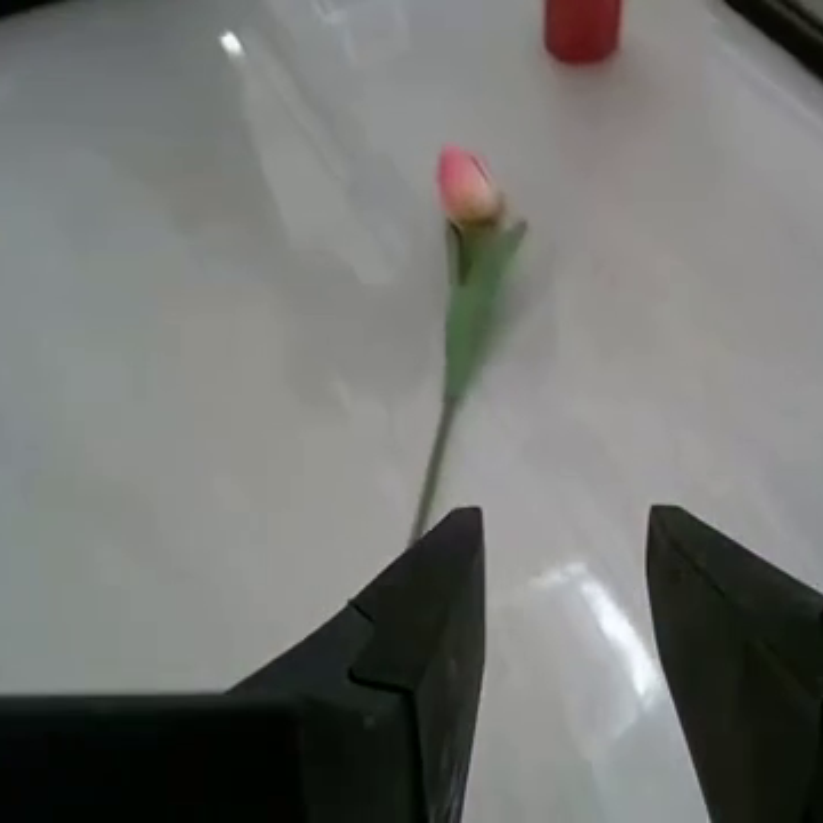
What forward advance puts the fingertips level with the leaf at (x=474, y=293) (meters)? approx. 0.283m
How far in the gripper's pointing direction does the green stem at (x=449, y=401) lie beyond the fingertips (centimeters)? approx. 25.4cm
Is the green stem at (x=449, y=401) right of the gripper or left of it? left
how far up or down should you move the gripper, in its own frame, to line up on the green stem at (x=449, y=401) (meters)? 0.067m down
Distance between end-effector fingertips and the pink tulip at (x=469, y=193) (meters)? approx. 0.323m
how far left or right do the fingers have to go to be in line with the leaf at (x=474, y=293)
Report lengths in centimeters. 2.1cm left
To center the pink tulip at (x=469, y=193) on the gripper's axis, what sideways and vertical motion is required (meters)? 0.024m left and 0.028m up
